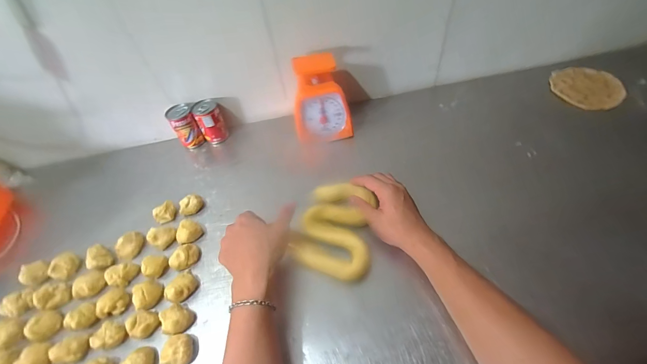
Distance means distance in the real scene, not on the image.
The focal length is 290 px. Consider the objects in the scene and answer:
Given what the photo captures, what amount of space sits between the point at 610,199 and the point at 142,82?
89.8cm

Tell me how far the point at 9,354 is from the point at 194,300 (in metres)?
0.260

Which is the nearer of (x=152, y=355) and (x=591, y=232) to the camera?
(x=152, y=355)

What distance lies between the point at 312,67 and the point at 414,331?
47.7cm

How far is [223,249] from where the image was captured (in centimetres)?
43.3

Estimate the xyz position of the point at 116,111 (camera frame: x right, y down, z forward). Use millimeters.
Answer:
(-434, -147, 607)

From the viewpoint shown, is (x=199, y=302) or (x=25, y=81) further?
(x=25, y=81)

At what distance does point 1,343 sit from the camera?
42.8cm

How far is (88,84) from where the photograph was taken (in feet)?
1.847

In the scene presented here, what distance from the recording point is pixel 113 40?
1.693ft

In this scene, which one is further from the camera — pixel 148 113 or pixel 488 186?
pixel 148 113

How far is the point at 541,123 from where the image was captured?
59.6 cm

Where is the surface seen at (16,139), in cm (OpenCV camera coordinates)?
(-65.0, -9.0, 61.5)

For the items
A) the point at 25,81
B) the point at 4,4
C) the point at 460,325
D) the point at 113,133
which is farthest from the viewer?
the point at 113,133

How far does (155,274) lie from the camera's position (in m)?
0.485

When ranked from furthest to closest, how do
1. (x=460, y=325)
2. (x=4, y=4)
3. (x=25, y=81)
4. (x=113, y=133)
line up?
(x=113, y=133), (x=25, y=81), (x=4, y=4), (x=460, y=325)

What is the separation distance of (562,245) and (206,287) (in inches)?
22.59

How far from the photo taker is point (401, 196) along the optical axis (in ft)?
1.498

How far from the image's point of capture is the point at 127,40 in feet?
1.708

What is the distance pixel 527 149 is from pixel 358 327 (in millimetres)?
478

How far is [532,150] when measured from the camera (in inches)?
22.54

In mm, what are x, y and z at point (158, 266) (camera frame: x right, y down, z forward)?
(-274, 139, 481)

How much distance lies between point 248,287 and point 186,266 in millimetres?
178
